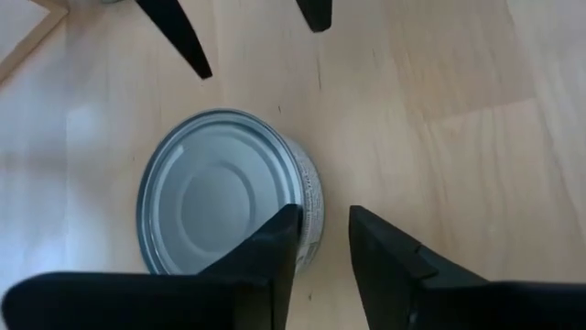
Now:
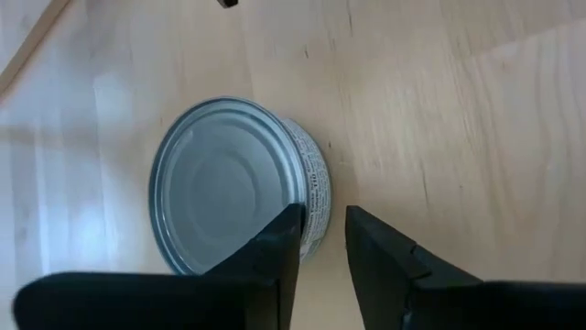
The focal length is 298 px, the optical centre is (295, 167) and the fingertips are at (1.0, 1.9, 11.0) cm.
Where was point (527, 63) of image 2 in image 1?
[471, 134]
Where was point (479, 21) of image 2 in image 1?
[430, 94]
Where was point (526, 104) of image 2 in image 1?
[471, 169]
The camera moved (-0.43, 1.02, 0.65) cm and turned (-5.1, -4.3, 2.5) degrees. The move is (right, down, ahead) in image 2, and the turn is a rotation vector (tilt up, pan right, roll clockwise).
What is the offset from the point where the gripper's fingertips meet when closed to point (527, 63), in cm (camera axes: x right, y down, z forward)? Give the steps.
Match in image 1: (471, 134)
Lens distortion: small
Corrected for the turn = (471, 134) rotated by (5.1, 4.3, -2.5) degrees = (503, 96)
Shift in y = 96 - 63 = 33 px
Pixels from centre = 96 - 167 = -71 px
Depth = (focal length × move down - pixels from centre × move ahead) / shift = (298 × 1.02 - (-71) × 0.65) / 33 = (303.96 - (-46.15)) / 33 = 350.11 / 33 = 10.6 cm
Right of the camera ≈ 8.4 cm
Down from the camera ≈ -3.8 cm
Offset = (right, down, depth) - fingertips = (8.4, -3.8, 10.6) - (1.0, 1.9, 11.0) = (7.4, -5.7, -0.4) cm
Would the fingertips close on that exact spot? no
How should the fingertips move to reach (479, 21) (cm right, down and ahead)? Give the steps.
Match in image 1: (430, 94)
Lens distortion: small
Corrected for the turn = (430, 94) rotated by (5.1, 4.3, -2.5) degrees = (458, 55)
Shift in y = 55 - 21 = 34 px
Pixels from centre = 55 - 167 = -112 px
Depth = (focal length × move down - pixels from centre × move ahead) / shift = (298 × 1.02 - (-112) × 0.65) / 34 = (303.96 - (-72.8)) / 34 = 376.76 / 34 = 11.1 cm
Right of the camera ≈ 7.0 cm
Down from the camera ≈ -5.5 cm
Offset = (right, down, depth) - fingertips = (7.0, -5.5, 11.1) - (1.0, 1.9, 11.0) = (6.0, -7.4, 0.1) cm
Would the fingertips close on that exact spot? no
